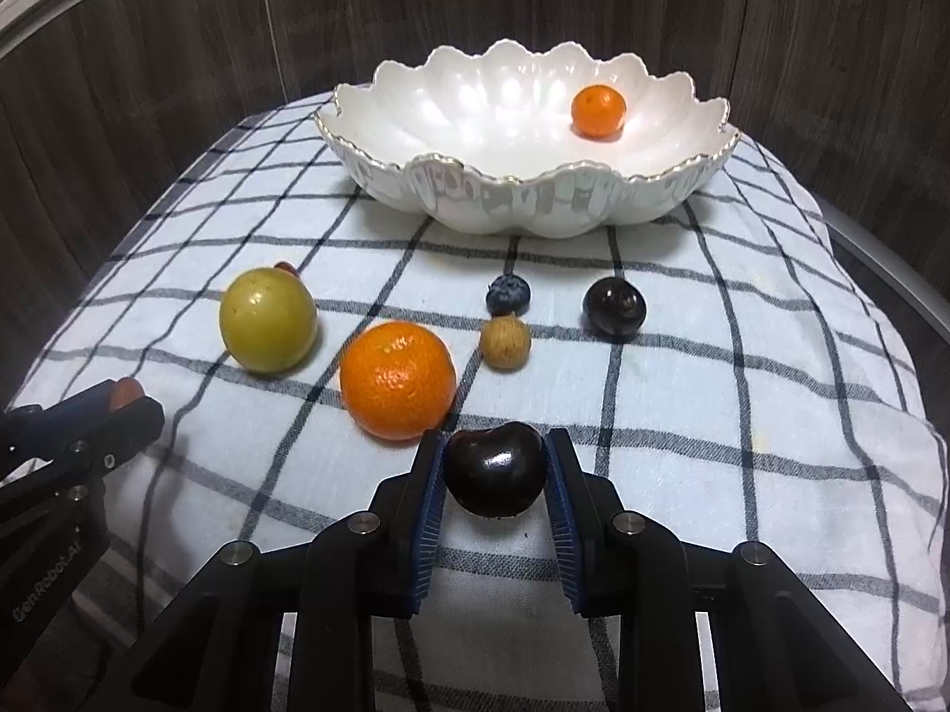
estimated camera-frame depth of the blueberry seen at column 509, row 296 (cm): 20.1
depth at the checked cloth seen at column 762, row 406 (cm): 16.4
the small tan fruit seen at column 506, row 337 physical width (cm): 2.1
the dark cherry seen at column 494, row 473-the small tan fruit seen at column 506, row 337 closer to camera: dark cherry
